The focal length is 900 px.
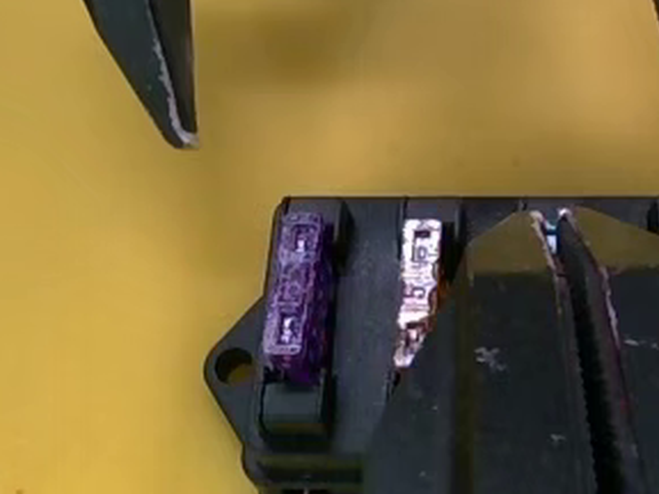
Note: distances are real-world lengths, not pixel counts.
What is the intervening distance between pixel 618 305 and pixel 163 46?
0.082 m

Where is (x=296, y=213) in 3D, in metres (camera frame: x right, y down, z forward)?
(-0.004, -0.004, 0.115)

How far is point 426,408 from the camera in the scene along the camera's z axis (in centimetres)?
6.5

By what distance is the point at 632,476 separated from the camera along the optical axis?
5.9 centimetres

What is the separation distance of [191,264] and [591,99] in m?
0.073

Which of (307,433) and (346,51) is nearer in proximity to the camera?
(307,433)

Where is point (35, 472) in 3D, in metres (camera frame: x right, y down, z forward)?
(-0.041, 0.031, 0.137)

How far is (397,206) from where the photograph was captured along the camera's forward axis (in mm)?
119

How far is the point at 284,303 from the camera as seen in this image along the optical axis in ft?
0.355

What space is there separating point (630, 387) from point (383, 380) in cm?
4.8

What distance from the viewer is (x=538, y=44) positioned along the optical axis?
15.9cm

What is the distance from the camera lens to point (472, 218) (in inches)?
4.63

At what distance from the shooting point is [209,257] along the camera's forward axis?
14.7 centimetres

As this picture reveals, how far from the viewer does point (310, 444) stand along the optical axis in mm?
107

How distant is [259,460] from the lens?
10.8 cm

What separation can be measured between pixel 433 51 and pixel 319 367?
0.248 feet

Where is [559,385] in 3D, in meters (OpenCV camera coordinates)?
(0.016, 0.010, 0.064)

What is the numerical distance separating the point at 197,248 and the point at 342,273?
0.131 ft

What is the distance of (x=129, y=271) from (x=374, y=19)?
6.3 centimetres

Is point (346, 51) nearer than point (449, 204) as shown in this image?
No
